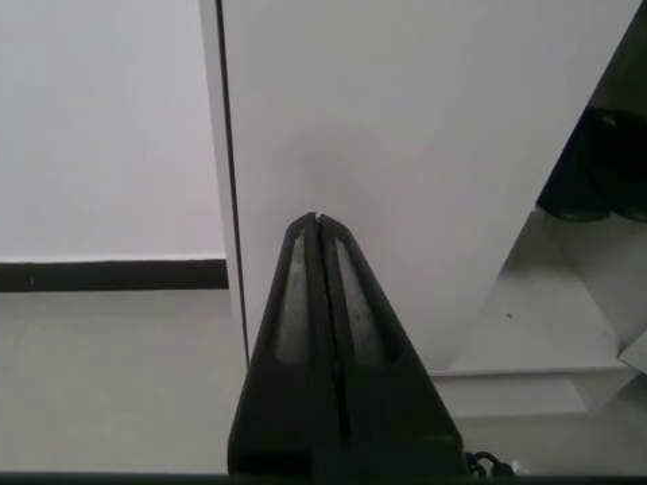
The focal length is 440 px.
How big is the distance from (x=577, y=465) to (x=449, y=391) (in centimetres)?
20.6

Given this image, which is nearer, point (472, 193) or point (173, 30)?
point (472, 193)

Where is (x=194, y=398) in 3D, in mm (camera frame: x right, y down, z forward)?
(-219, 262, 719)

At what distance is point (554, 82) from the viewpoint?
13.27 inches

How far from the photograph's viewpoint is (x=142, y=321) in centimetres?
80.9

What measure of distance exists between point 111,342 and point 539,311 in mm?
729

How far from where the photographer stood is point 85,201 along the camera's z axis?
71.7cm

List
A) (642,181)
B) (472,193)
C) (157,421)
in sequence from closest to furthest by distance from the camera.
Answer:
1. (472,193)
2. (642,181)
3. (157,421)

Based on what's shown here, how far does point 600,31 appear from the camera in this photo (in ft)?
1.039

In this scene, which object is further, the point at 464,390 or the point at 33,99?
the point at 464,390

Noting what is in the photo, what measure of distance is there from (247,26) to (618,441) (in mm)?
841

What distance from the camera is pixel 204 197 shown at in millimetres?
736

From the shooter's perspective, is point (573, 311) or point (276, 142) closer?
point (276, 142)

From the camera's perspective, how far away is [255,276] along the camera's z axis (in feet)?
1.418

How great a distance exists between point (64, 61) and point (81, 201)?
0.792 ft

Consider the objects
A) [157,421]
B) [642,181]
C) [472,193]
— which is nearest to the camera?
[472,193]

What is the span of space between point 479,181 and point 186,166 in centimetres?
46.9

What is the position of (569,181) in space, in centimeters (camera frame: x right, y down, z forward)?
(27.5, -6.9, 52.5)

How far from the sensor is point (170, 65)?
23.02 inches

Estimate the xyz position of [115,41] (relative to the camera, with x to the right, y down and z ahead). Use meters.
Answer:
(-0.276, -0.266, 0.556)

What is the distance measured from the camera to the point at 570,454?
72.7 centimetres

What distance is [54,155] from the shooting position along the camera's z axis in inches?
25.74

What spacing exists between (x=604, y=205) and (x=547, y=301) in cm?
25.8
